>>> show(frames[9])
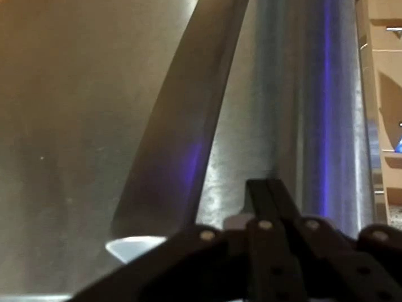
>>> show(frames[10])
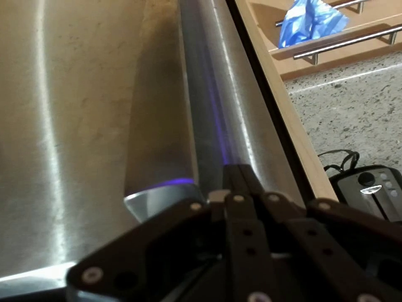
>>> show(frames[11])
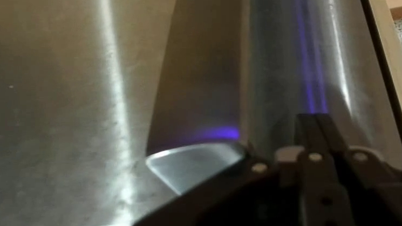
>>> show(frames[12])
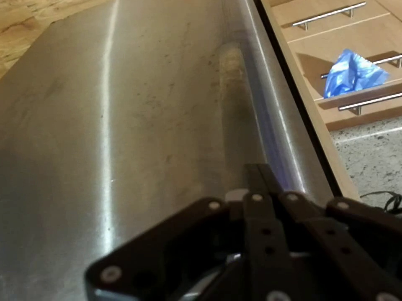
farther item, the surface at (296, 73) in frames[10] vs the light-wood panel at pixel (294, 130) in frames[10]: The surface at (296, 73) in frames[10].
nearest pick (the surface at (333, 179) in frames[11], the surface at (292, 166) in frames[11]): The surface at (333, 179) in frames[11].
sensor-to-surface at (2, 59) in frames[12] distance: 1367mm.
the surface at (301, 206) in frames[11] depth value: 96mm.
